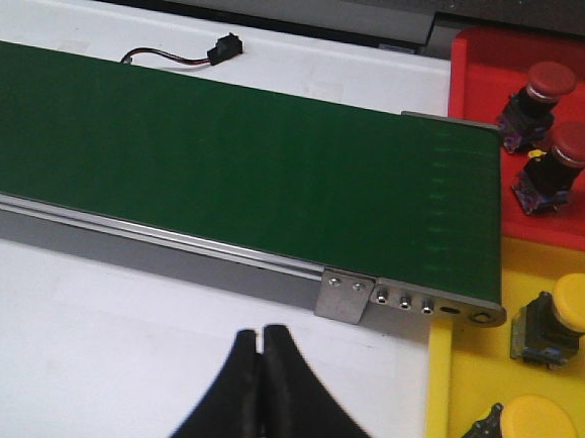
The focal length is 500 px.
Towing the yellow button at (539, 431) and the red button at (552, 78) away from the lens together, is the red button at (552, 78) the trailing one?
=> no
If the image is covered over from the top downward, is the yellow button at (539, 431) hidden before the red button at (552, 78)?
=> no
